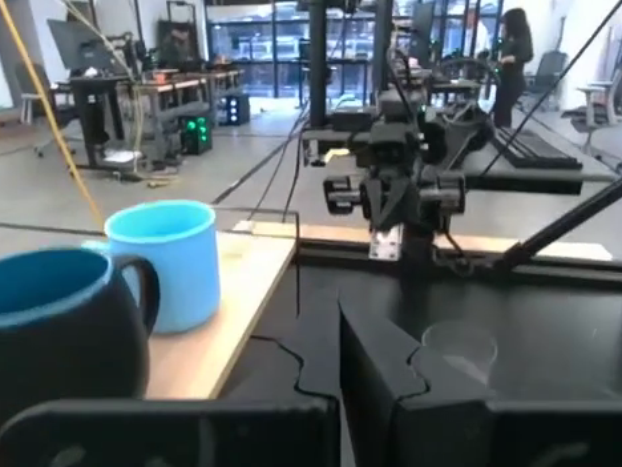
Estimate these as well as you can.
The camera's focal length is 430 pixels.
Pick the farther one: the mug at (36, 333) or the spot at (146, 246). the spot at (146, 246)
Which one's nearer, the spot at (19, 148) or the spot at (257, 253)? the spot at (257, 253)
Please tell me the depth of the spot at (577, 186) as seen from the camera. Measure in inches. Round it. Spell it out. forty-four inches
Estimate the distance from the camera to the spot at (344, 214). Measure in inches. Round it. Spell it out. twenty-four inches
Where along the depth axis is the spot at (202, 278), counting from the camera? Measure in inches. Round it. Spell it out. fourteen inches
The spot at (185, 166) closer than 70 inches to the lens? Answer yes or no. no
